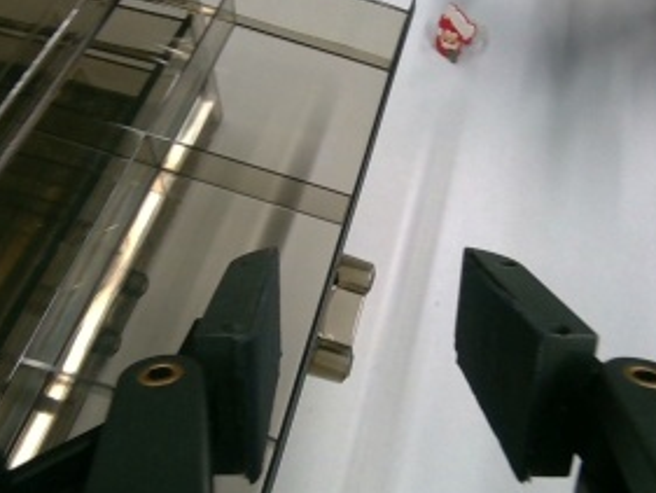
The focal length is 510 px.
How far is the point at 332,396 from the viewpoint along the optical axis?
0.208 meters

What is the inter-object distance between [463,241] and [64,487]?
21.1 centimetres

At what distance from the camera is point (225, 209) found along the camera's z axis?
0.244 meters

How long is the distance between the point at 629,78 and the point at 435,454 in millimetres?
250

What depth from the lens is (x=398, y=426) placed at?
0.670 ft

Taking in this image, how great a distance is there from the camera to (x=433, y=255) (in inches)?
9.47

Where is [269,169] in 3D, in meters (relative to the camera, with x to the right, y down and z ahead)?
(-0.029, -0.039, 0.256)

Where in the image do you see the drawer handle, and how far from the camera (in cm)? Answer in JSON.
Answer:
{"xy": [342, 316], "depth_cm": 13.8}

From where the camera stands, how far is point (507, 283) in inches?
3.38

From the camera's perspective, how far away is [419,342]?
8.70 inches

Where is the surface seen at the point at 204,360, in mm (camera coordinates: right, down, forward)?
(-18, 17, 73)

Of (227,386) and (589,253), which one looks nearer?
(227,386)

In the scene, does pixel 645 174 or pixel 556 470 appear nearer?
pixel 556 470

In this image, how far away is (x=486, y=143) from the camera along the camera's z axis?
273mm

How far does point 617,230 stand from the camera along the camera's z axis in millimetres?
254

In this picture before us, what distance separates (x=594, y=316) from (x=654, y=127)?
0.129m

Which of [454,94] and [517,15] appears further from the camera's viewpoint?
[517,15]

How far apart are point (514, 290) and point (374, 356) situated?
5.51 inches
